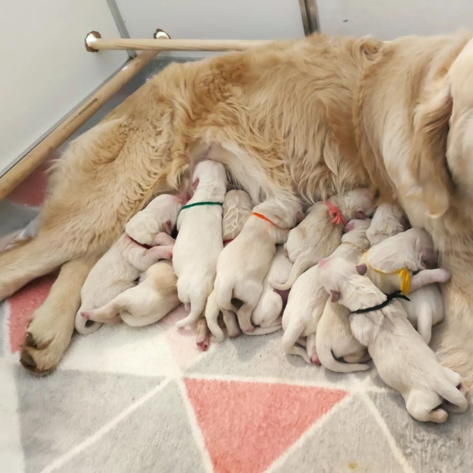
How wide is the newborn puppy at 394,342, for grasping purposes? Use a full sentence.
The true width of the newborn puppy at 394,342 is 5.5 centimeters.
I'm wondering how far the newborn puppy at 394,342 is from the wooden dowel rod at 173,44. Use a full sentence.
The actual distance between the wooden dowel rod at 173,44 and the newborn puppy at 394,342 is close to 60.1 centimeters.
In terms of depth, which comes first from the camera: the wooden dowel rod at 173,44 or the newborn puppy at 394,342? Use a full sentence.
Between the wooden dowel rod at 173,44 and the newborn puppy at 394,342, the one that comes first in depth is the newborn puppy.
